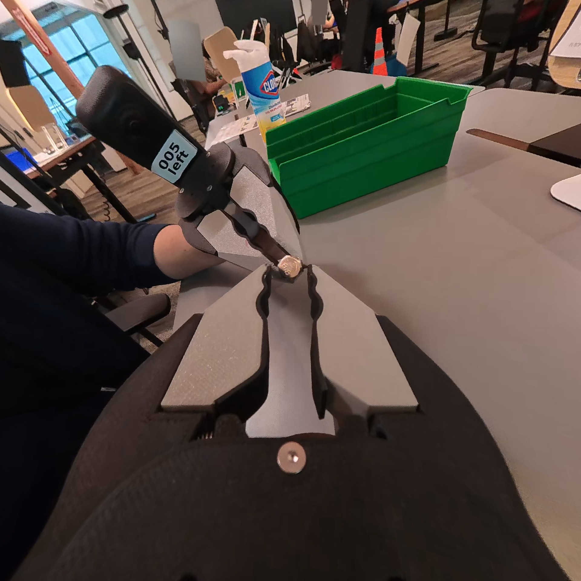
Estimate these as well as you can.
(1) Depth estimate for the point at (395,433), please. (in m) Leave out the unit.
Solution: 0.058
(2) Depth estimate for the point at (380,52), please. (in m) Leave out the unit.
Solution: 2.616
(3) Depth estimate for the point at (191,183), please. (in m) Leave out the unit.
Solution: 0.219
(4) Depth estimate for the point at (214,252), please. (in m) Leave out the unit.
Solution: 0.183
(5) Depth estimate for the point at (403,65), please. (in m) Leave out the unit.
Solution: 3.240
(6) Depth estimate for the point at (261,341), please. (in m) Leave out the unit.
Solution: 0.082
